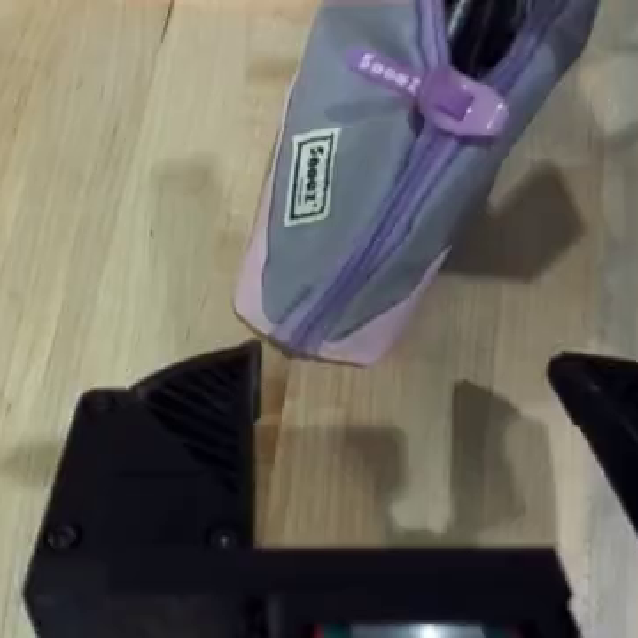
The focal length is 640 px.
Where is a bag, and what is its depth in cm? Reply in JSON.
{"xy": [383, 178], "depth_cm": 22.3}
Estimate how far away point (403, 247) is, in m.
0.23
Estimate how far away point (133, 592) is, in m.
0.11
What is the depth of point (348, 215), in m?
0.23
